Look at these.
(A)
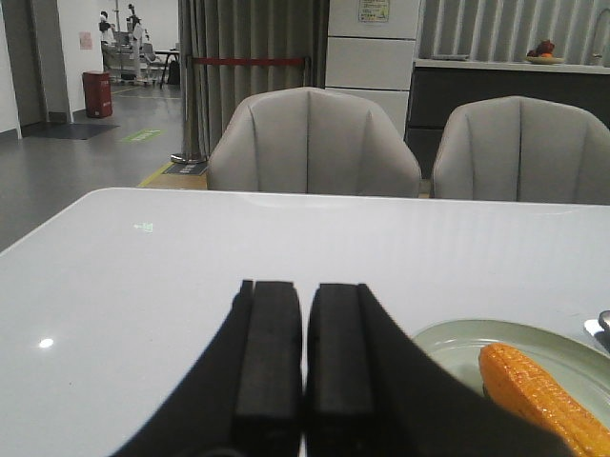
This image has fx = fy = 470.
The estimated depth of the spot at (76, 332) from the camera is four hundred forty-seven millimetres.
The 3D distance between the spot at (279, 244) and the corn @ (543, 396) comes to three hundred ninety-nine millimetres.
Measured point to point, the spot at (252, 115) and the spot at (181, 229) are four hundred seventy-nine millimetres apart.
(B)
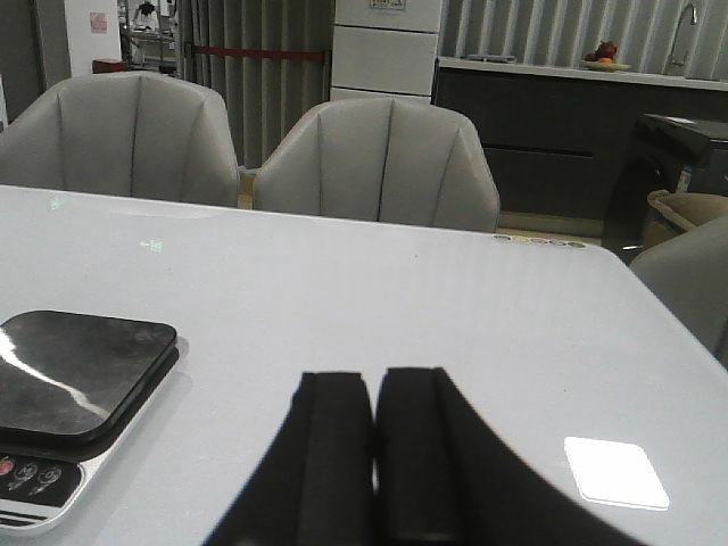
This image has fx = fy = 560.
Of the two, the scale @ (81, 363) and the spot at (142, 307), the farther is the spot at (142, 307).
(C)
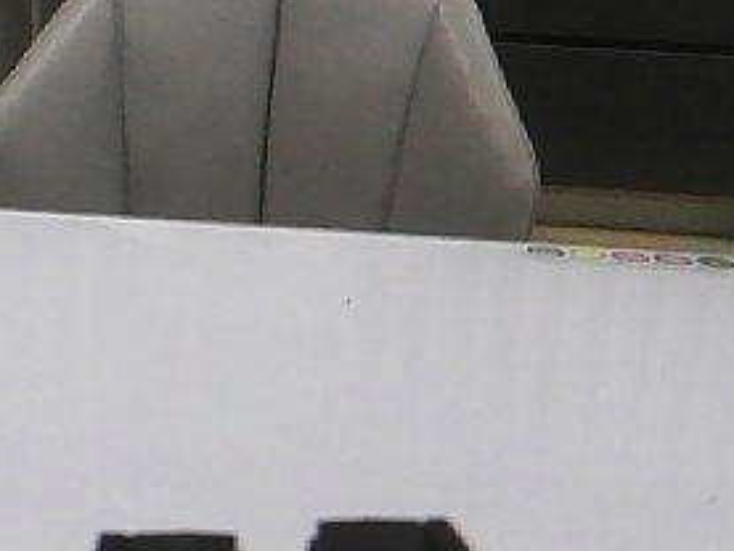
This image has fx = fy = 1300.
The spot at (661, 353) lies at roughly seven hundred thirty-four millimetres from the camera.
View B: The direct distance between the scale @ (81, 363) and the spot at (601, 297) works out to five hundred sixty-two millimetres.
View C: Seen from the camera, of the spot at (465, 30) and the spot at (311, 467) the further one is the spot at (465, 30).
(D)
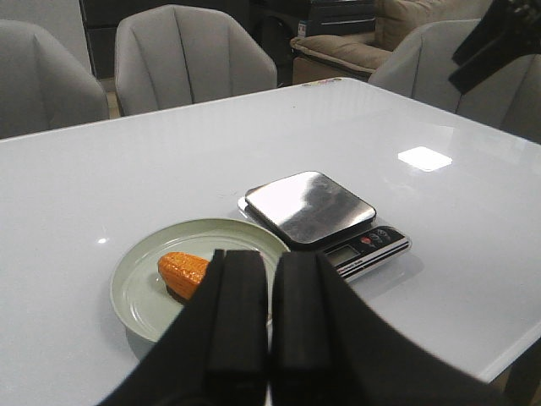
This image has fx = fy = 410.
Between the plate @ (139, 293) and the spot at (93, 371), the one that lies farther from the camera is the plate @ (139, 293).
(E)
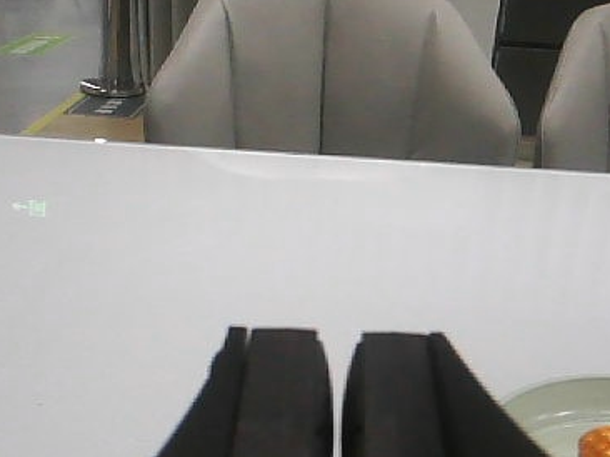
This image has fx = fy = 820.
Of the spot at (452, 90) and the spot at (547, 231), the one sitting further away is the spot at (452, 90).
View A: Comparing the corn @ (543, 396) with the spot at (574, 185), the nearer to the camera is the corn @ (543, 396).
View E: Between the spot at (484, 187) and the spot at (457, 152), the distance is two hundred seventy-three millimetres.
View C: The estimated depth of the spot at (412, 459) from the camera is five hundred ninety-one millimetres.
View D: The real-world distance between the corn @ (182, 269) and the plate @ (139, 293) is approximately fifty-seven millimetres.
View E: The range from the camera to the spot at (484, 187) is eight hundred twelve millimetres.
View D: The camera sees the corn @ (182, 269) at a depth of four hundred twenty-seven millimetres.
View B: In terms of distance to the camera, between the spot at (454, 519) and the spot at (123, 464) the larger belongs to the spot at (123, 464).
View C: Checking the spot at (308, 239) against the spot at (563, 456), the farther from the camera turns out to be the spot at (308, 239).
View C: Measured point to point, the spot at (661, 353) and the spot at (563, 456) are one hundred fifty millimetres apart.
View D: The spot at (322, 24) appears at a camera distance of two thousand sixty-four millimetres.
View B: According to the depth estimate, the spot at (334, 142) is one thousand one hundred forty-nine millimetres from the camera.
